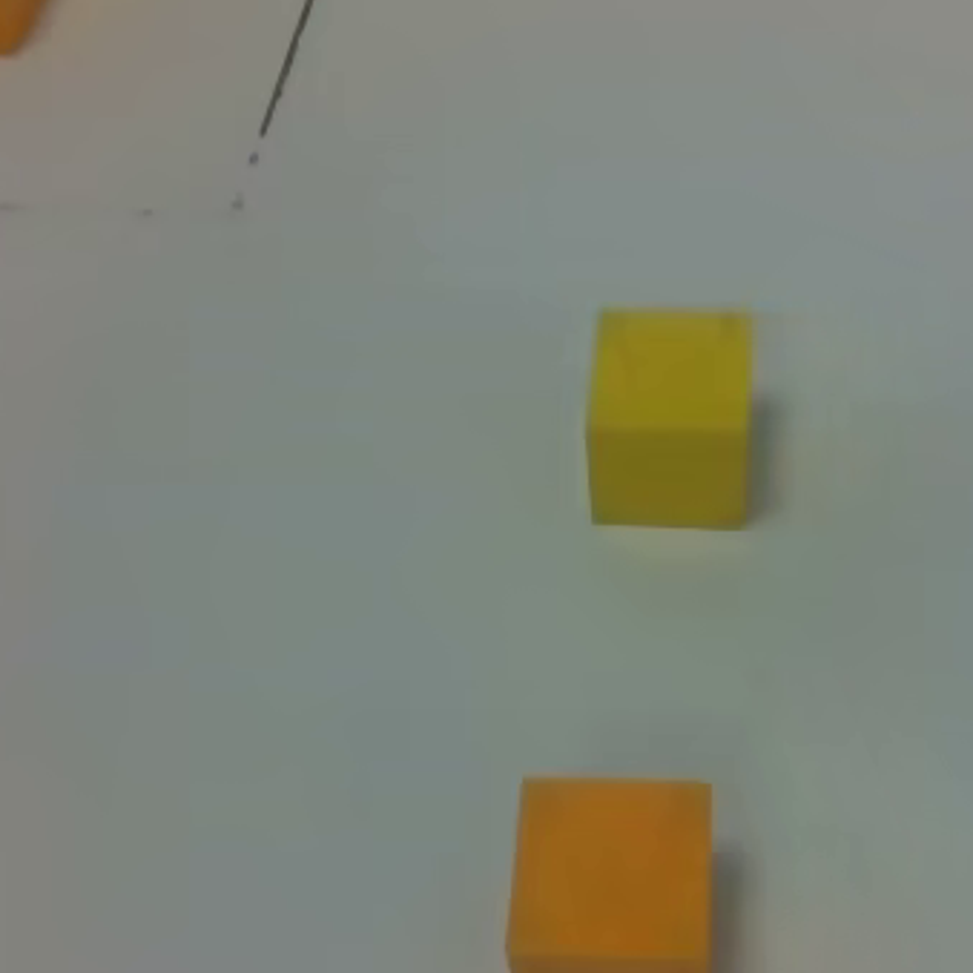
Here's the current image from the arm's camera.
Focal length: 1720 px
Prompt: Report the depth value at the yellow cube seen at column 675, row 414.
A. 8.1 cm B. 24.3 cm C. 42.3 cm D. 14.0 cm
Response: C

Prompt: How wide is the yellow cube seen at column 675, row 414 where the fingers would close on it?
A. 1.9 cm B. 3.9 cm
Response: B

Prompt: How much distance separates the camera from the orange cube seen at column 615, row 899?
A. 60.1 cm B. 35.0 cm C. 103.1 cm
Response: B

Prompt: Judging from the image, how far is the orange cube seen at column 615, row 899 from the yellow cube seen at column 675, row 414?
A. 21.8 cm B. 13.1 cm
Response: B

